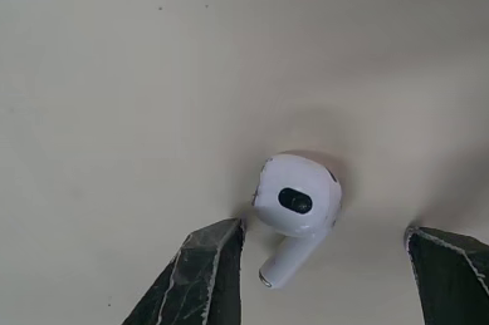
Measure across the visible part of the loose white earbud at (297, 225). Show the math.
Actual size ≈ 1.5 cm
Edge pixels: (256, 213), (327, 234)
Apparent size = √((327 - 256)² + (234 - 213)²) = 74 px
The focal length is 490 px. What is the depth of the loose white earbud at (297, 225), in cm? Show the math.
Depth = focal length · actual size / apparent size = 490 · 1.5 / 74 = 9.9 cm
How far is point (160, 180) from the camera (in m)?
0.110
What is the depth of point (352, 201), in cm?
10.5
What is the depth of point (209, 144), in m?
0.103
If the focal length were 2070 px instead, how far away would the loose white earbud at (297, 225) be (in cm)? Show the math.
Depth = focal length · actual size / apparent size = 2070 · 1.5 / 74 = 42.0 cm
